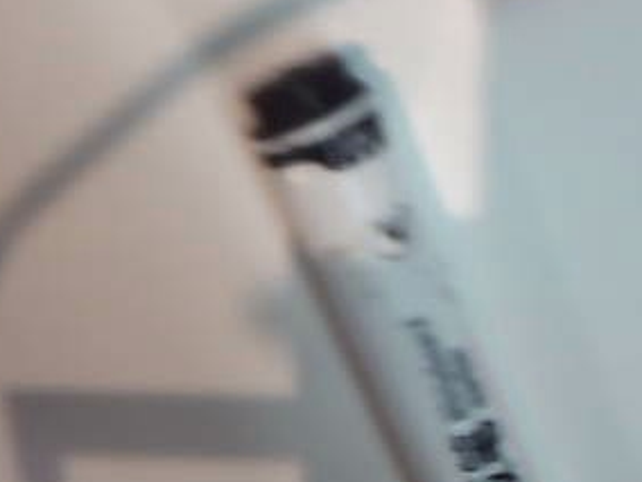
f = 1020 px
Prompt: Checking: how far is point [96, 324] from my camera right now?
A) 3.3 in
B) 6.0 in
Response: B) 6.0 in

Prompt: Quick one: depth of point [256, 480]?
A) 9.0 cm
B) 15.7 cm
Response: B) 15.7 cm

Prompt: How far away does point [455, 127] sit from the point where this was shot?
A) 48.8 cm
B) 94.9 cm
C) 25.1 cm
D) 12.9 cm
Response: D) 12.9 cm

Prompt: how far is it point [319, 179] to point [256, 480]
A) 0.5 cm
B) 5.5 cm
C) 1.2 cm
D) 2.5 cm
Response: B) 5.5 cm

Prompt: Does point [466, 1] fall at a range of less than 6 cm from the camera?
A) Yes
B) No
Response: B) No

